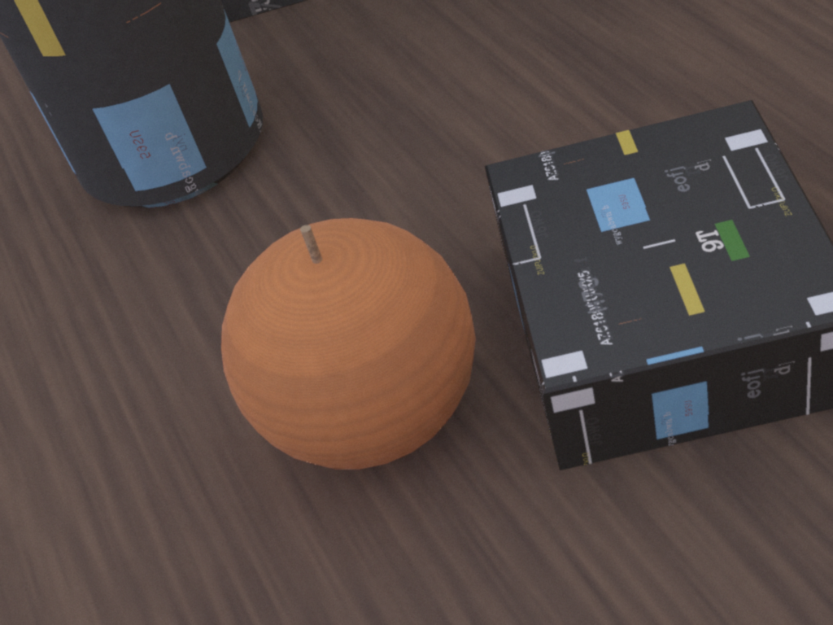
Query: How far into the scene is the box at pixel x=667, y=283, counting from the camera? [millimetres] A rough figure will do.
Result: Approx. 284 mm.
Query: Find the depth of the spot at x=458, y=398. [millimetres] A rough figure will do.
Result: Approx. 287 mm.
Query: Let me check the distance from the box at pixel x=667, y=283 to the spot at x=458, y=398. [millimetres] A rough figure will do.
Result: Approx. 58 mm.
